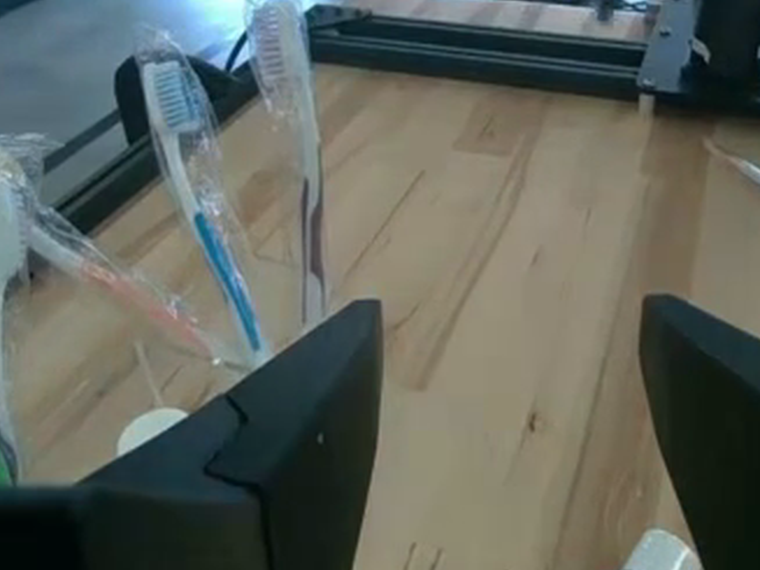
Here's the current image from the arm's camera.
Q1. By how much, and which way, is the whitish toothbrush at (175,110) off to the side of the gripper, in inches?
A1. Best guess: 4.8 inches to the left.

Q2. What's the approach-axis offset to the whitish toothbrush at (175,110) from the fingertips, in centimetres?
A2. Still 20.0 centimetres.

